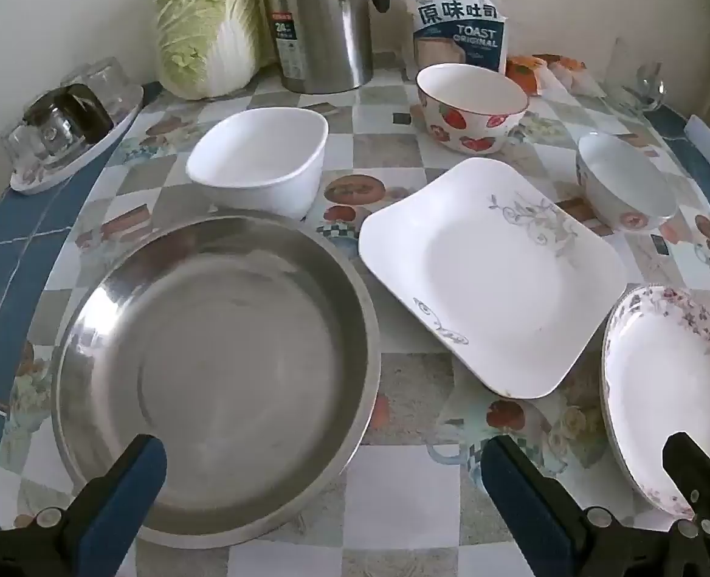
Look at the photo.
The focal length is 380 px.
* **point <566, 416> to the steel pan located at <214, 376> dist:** 240mm.
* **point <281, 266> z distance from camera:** 277mm.
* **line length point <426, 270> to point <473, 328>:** 54mm.
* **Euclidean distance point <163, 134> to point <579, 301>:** 493mm.
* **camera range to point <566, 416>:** 208mm.
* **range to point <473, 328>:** 240mm.
